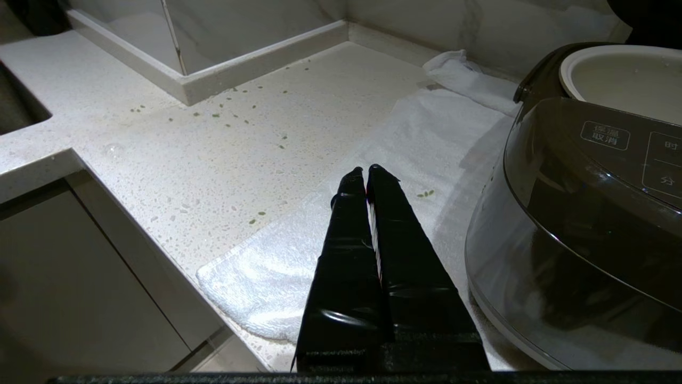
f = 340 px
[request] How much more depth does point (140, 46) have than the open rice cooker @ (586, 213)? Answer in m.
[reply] Looks like 0.439 metres.
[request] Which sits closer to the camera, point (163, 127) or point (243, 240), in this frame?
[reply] I'd say point (243, 240).
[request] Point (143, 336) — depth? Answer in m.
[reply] Roughly 0.815 metres from the viewpoint.
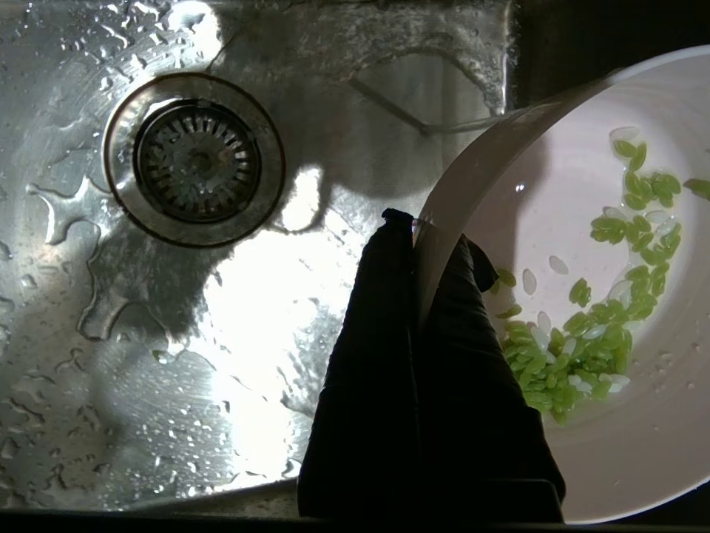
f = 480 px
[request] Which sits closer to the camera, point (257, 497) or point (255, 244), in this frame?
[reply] I'd say point (255, 244).
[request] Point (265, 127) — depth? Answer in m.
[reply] Roughly 0.327 metres from the viewpoint.
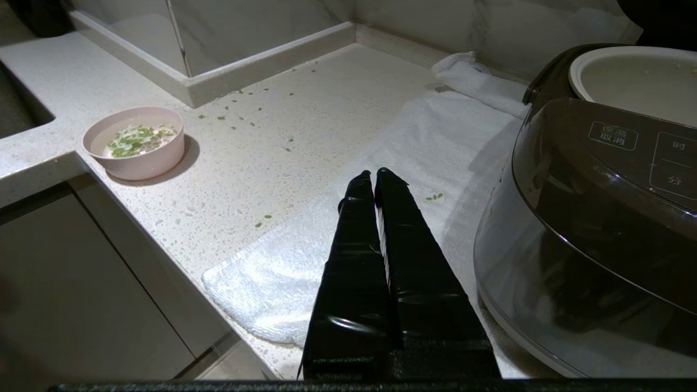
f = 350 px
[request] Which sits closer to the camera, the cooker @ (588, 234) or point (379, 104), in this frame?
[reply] I'd say the cooker @ (588, 234).
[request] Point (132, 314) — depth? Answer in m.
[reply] Roughly 0.744 metres from the viewpoint.
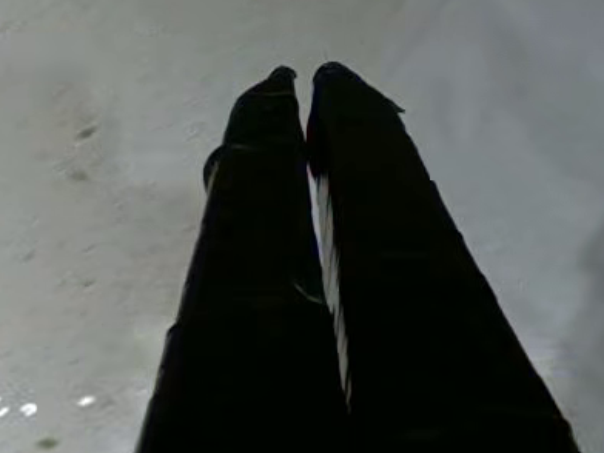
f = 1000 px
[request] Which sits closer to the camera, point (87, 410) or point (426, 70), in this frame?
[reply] I'd say point (87, 410).
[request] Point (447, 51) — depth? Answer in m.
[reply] Roughly 0.541 metres from the viewpoint.
